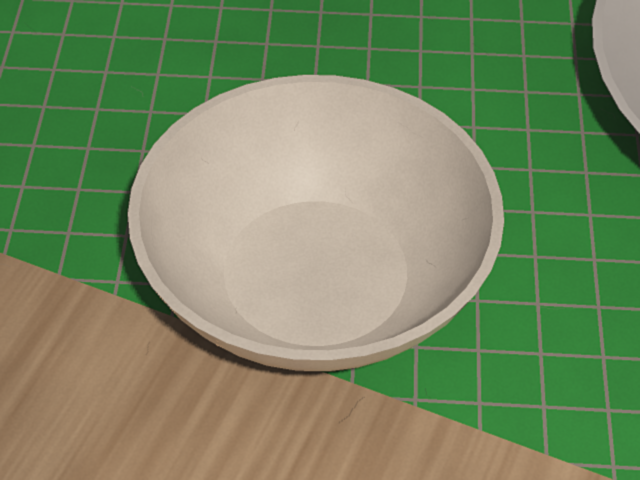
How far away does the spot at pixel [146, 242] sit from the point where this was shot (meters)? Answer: around 0.362 m
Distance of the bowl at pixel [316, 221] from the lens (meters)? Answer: around 0.401 m
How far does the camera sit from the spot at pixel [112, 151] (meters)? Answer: around 0.425 m
